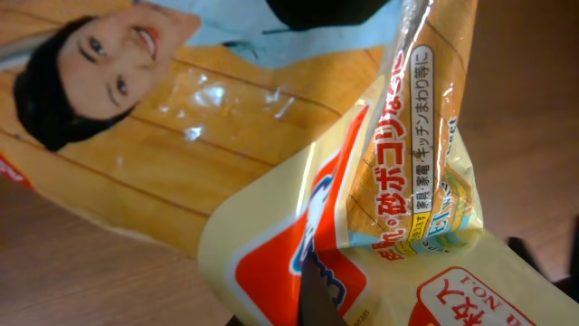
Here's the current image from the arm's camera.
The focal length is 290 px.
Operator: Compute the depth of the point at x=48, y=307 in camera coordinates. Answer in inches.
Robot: around 10.7 inches
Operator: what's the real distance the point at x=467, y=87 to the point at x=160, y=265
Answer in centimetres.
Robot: around 49.8 centimetres
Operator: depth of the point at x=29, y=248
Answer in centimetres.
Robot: around 26.5 centimetres
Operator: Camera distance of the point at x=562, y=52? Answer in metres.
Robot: around 0.548 metres
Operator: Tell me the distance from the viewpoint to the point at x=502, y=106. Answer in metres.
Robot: around 0.491 metres
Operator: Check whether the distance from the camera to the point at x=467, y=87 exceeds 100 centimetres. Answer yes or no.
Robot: no
